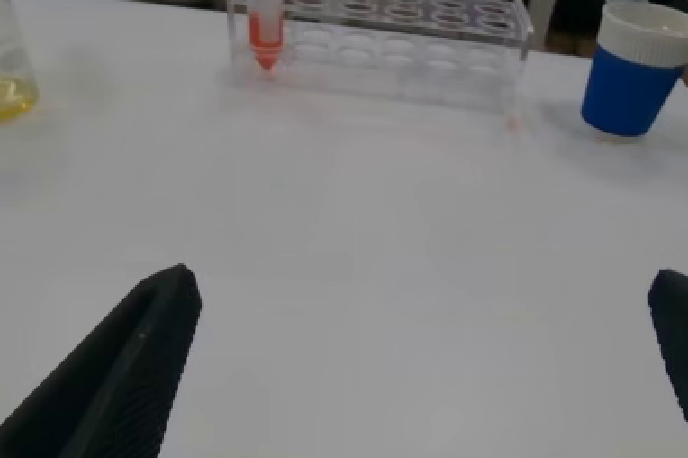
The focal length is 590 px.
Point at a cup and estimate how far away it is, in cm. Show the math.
Location: (651, 35)
Edge pixels: (593, 60), (678, 79)
Span in pixels = √((678 - 593)² + (79 - 60)²) = 87 px
Physical span ≈ 6.5 cm
Depth = focal length × physical span / span in pixels = 590 × 6.5 / 87 = 44.1 cm
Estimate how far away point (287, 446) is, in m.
0.25
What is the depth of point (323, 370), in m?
0.29
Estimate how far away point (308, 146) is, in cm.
43.9
